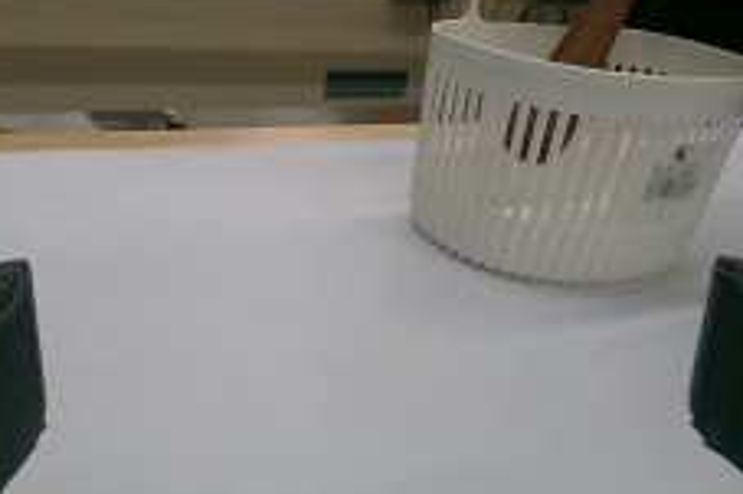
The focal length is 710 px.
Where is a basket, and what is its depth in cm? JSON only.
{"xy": [571, 158], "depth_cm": 29.9}
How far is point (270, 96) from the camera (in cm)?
159.5
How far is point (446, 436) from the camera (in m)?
0.23
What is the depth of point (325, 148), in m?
0.48
